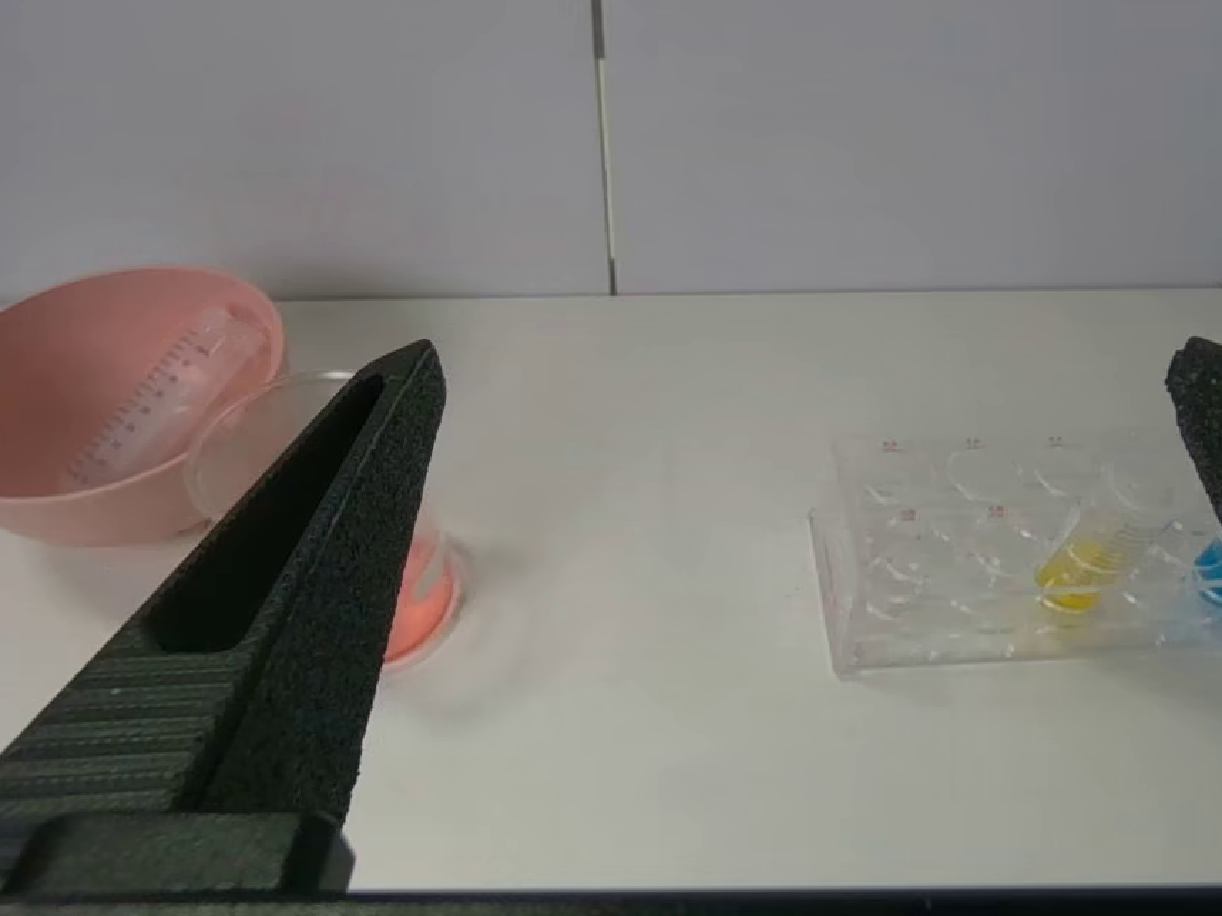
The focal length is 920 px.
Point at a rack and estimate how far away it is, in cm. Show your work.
Position in the image: (919, 576)
Edges: (1024, 437), (1043, 658)
Size in the image = √((1043 − 1024)² + (658 − 437)²) = 222 px
Physical size ≈ 9.9 cm
Distance = focal length × physical size ÷ size in the image = 920 × 9.9 ÷ 222 = 41.0 cm
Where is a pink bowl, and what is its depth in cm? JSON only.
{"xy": [10, 460], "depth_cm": 41.6}
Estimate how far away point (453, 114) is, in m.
0.472
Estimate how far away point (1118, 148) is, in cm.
51.7
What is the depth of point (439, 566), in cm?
41.3
